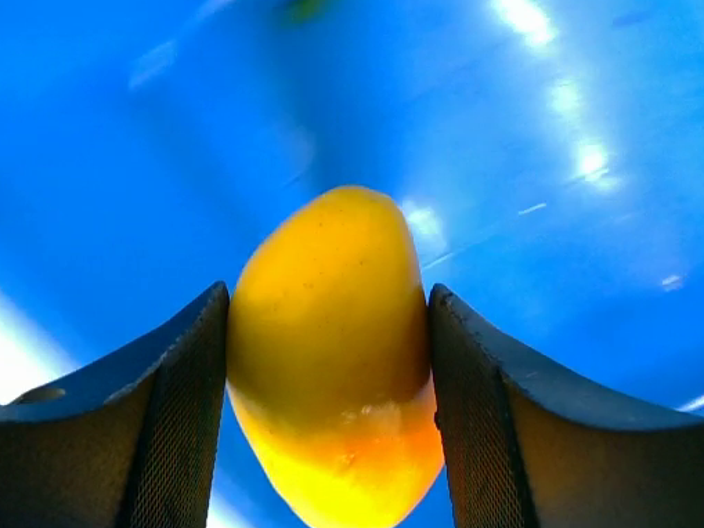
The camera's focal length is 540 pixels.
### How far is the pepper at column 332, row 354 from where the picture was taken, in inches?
4.9 inches

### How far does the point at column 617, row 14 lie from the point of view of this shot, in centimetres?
22.8 centimetres

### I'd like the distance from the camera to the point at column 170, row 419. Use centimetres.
9.0 centimetres

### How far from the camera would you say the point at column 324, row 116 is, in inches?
10.1 inches

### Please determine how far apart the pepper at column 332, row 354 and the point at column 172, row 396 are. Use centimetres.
4.4 centimetres

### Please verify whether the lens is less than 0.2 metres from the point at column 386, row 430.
Yes

